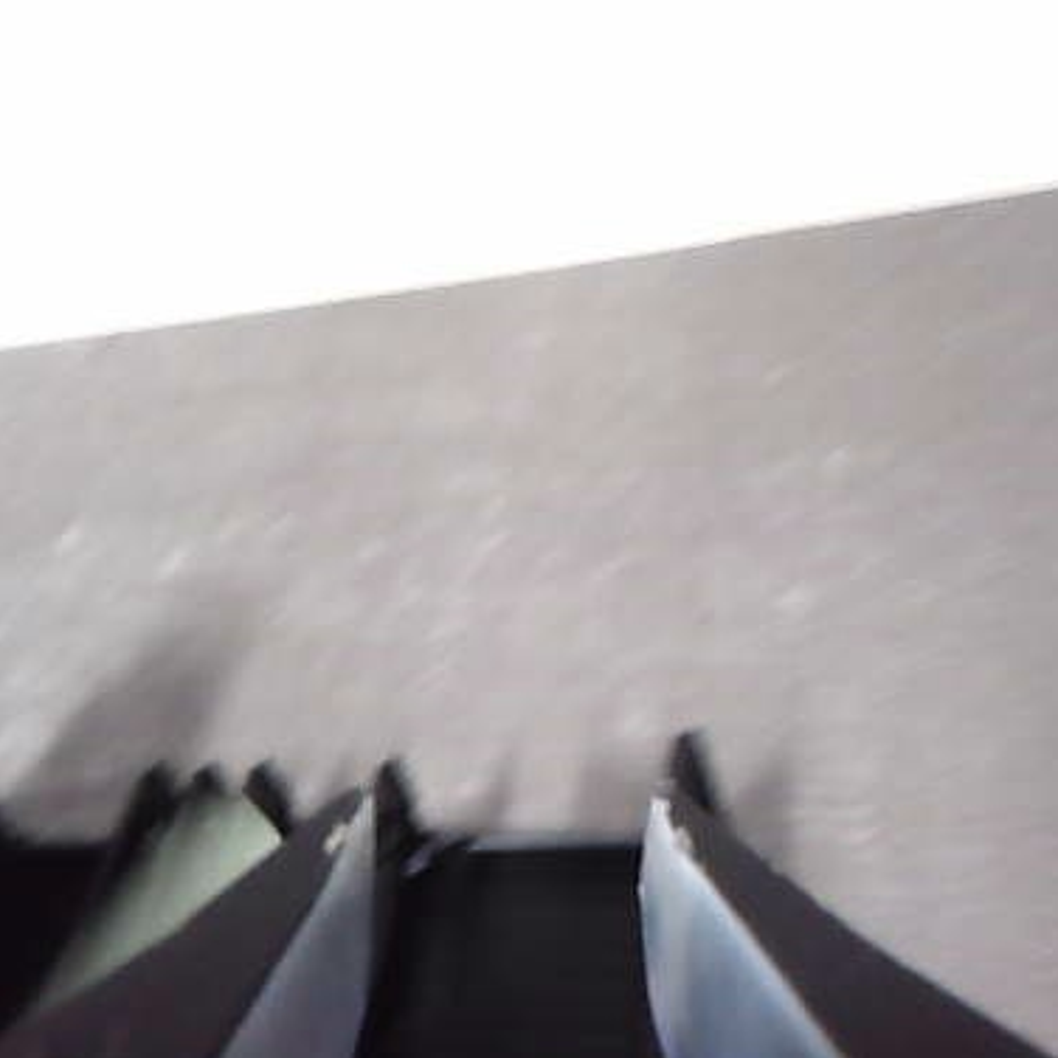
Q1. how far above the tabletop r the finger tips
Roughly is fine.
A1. 31 cm

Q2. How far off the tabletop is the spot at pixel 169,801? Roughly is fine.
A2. 7 cm

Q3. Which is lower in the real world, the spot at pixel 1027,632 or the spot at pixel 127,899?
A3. the spot at pixel 1027,632

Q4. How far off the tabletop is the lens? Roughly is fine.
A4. 42 cm

